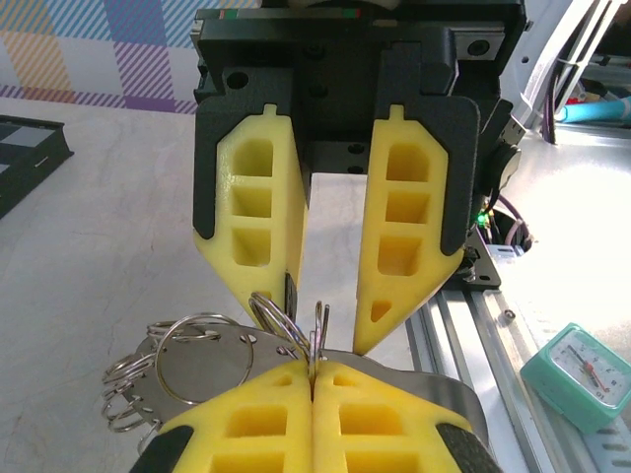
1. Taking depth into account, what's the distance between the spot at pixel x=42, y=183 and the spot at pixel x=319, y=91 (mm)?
452
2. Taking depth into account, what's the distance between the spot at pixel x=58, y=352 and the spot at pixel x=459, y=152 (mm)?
322
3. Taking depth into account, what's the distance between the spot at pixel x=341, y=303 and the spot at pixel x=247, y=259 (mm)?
255
